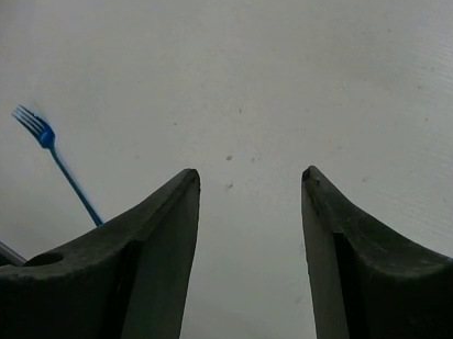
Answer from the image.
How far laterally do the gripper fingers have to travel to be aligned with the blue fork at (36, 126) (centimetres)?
Left by 25.9 centimetres.
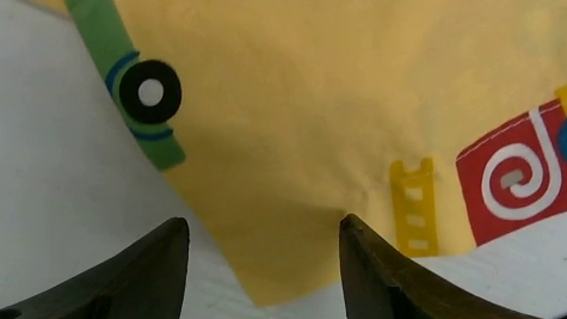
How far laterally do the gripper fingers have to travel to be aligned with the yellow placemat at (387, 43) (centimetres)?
Right by 3.9 centimetres.
